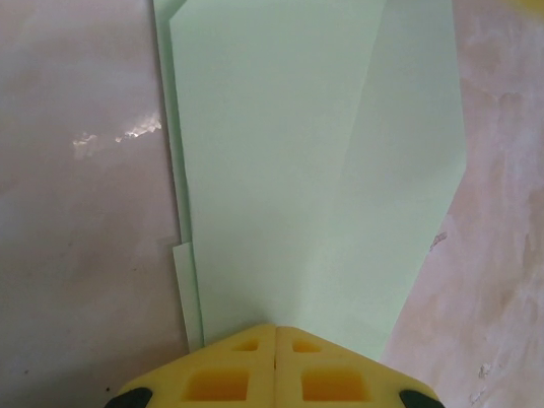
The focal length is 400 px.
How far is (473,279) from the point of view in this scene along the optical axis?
0.150 meters

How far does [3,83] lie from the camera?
6.1 centimetres

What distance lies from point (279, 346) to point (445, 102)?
9.6 centimetres

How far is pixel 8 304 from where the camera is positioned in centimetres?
6.4

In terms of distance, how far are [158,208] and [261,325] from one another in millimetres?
36

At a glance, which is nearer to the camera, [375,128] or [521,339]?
[375,128]

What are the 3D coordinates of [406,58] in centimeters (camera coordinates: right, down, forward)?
(4.0, -4.3, 11.6)

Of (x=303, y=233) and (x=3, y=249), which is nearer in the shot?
(x=3, y=249)

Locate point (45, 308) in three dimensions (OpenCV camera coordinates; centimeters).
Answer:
(-3.8, 1.8, 6.7)

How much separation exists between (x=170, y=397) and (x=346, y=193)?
0.216 ft

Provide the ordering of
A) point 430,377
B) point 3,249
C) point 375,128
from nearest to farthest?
point 3,249, point 375,128, point 430,377

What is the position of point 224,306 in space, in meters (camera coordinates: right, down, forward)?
(-0.010, 0.022, 0.087)

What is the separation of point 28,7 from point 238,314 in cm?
6.9

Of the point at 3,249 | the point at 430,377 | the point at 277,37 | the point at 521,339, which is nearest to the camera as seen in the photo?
the point at 3,249

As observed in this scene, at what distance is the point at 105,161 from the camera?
0.232 ft

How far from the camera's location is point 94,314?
72 mm

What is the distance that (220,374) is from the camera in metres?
0.071

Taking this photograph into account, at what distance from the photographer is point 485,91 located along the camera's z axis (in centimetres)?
14.3

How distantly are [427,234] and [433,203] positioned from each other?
1.1 centimetres

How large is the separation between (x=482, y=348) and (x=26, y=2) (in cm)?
18.1

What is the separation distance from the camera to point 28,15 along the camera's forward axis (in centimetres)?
6.2

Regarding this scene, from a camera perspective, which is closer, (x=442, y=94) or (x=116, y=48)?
(x=116, y=48)

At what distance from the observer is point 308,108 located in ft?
0.316
